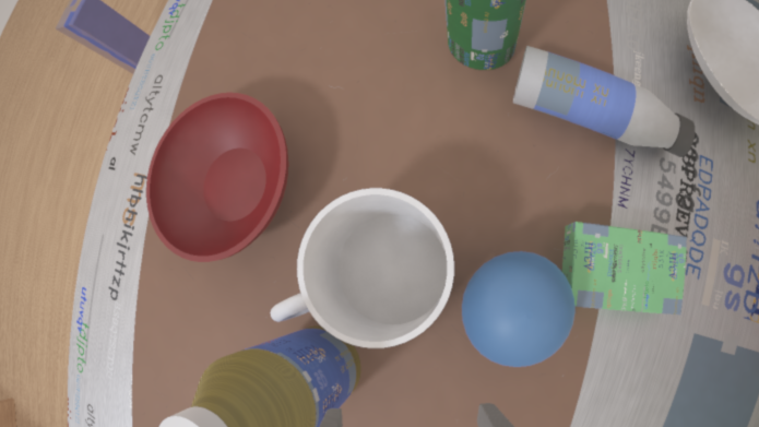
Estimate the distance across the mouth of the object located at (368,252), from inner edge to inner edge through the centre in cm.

approximately 7.8 centimetres

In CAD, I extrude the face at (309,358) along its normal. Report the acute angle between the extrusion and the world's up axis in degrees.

approximately 90°

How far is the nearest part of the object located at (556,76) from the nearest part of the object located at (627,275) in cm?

approximately 5.9 centimetres

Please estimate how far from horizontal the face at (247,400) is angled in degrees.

approximately 61°

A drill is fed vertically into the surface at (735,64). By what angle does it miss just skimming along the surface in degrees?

approximately 90°

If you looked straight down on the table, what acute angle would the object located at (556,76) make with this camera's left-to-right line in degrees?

approximately 18°

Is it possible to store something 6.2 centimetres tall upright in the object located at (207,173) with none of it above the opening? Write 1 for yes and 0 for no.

0

